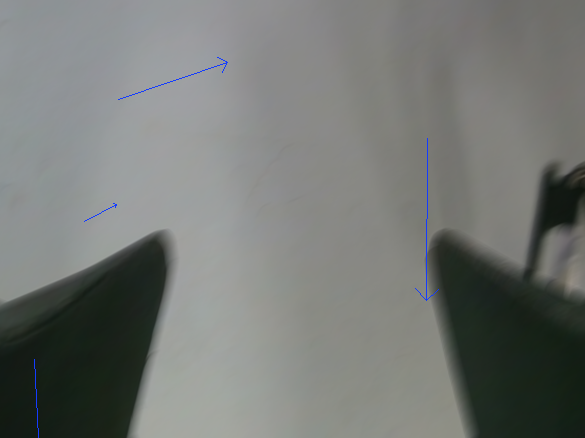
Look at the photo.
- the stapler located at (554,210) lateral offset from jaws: Right 19.5 centimeters.
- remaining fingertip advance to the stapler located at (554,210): 12.4 centimeters.
